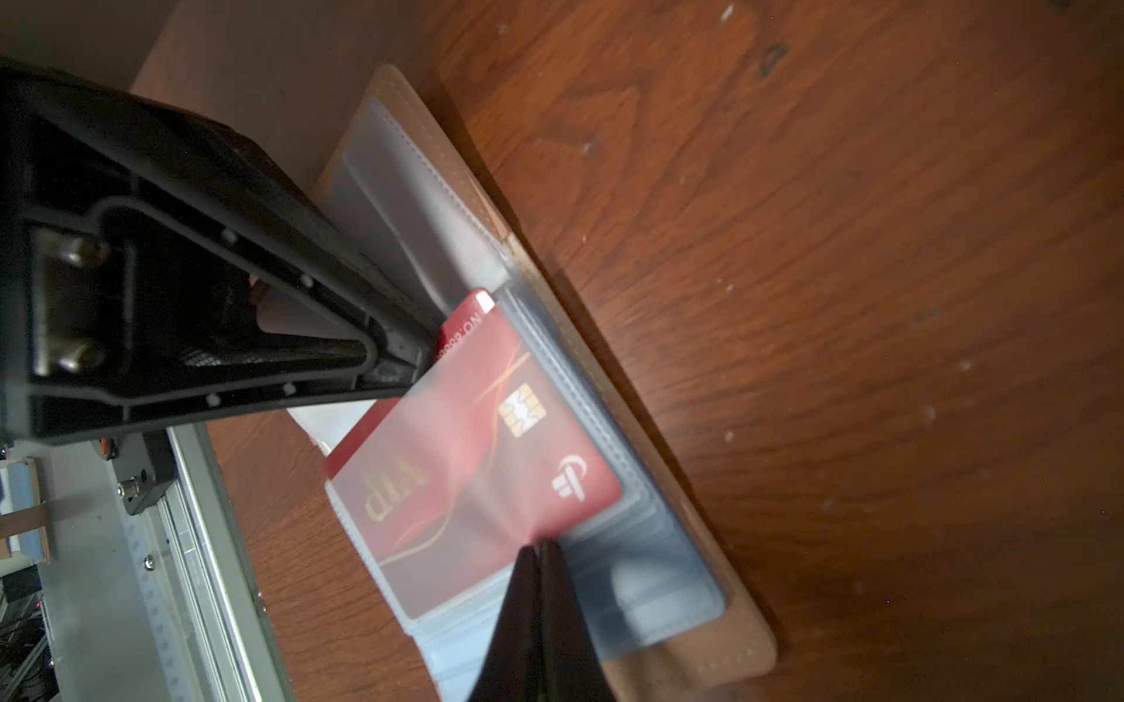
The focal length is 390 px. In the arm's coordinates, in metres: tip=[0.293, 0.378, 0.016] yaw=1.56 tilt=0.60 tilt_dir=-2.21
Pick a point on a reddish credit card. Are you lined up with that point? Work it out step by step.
Reddish credit card: pixel (477, 471)
Going straight down, the gripper lands at: (562, 556)
Offset right in the picture ≈ -0.023 m
Offset up in the picture ≈ 0.018 m
Picture right, in the arm's axes = (cos(yaw), sin(yaw)) = (cos(1.56), sin(1.56)) = (0.011, 1.000)
Picture up, in the arm's axes = (-sin(yaw), cos(yaw)) = (-1.000, 0.011)
Move = offset right · picture right + offset up · picture up = -0.023 · (0.011, 1.000) + 0.018 · (-1.000, 0.011) = (-0.018, -0.023) m
New position = tip + move = (0.293, 0.378) + (-0.018, -0.023) = (0.275, 0.355) m
Length of the move = √((-0.018)² + (-0.023)²) = 0.029 m
Lined up (within 0.02 m)? 0.029 ≥ 0.02, so no
